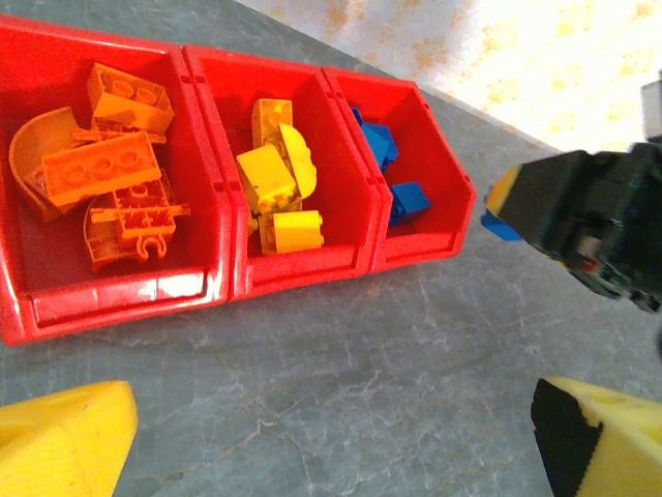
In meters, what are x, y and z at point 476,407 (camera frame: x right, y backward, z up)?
(0.135, -0.363, -0.142)

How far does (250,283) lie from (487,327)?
27.0cm

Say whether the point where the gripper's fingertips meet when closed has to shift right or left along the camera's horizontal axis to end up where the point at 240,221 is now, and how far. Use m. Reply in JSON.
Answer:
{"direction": "left", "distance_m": 0.053}

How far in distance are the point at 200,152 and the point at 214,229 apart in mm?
50

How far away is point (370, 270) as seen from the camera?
1.103 ft

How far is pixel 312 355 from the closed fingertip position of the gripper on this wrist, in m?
0.22

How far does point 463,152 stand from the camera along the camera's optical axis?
22.17 inches

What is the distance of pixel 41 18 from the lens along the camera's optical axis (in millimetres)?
340

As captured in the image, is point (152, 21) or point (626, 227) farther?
point (152, 21)

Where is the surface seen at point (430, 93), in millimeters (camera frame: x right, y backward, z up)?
(157, -609, 234)

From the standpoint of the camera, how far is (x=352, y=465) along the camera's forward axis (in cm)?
28.7

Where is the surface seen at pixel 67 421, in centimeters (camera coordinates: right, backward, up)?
(-4.7, -7.3, -3.1)

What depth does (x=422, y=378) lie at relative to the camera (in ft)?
1.15

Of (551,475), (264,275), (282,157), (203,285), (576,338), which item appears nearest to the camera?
(551,475)

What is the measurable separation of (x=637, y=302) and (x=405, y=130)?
26.8cm

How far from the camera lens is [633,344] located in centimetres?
53.7

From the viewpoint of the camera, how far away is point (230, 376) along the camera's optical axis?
27.6 cm

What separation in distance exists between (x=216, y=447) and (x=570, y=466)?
22.3cm

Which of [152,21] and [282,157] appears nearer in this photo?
[282,157]

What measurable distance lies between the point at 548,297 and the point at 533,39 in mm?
356

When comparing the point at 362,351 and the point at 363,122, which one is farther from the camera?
the point at 363,122

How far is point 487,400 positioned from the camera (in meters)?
0.37

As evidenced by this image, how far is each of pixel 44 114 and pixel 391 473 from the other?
0.35m

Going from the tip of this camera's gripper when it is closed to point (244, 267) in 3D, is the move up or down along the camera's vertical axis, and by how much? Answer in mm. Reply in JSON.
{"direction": "up", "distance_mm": 23}

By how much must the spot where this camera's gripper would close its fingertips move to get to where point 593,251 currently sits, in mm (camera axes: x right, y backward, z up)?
(134, -111, 34)

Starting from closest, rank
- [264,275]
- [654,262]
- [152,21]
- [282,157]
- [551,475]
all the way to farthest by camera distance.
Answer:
[551,475], [654,262], [264,275], [282,157], [152,21]

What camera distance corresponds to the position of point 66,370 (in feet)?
0.77
